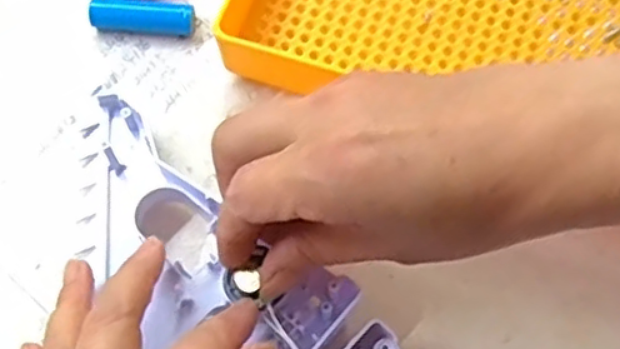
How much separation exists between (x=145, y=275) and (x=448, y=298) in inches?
5.08

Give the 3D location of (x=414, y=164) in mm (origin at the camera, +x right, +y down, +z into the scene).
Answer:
(31, -3, 227)

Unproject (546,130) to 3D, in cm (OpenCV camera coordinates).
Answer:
(6.9, -1.3, 22.9)

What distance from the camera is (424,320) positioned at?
31.8 centimetres

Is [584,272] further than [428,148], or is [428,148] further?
[584,272]

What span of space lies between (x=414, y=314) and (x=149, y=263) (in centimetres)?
11.5

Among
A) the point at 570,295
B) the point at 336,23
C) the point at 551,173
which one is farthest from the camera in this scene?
the point at 336,23

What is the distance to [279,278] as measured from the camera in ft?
0.921

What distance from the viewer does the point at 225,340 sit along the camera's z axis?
0.820ft

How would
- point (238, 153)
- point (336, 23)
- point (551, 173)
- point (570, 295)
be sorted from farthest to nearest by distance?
point (336, 23) > point (570, 295) > point (238, 153) > point (551, 173)

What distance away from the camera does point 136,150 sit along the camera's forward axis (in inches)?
13.18

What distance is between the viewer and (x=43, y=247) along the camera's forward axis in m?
0.321

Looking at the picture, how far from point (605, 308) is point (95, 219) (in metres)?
0.218

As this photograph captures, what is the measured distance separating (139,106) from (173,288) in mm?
94

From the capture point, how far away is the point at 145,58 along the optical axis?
14.13 inches

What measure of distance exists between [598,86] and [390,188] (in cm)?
7.0

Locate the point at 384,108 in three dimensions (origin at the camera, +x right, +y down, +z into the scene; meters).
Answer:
(0.023, -0.020, 0.236)

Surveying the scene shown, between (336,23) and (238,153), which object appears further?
(336,23)

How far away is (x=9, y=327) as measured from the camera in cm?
31.0

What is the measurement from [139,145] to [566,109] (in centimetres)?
18.4

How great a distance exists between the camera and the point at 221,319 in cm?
26.2

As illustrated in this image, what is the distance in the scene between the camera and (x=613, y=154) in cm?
22.6

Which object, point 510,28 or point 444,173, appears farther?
point 510,28
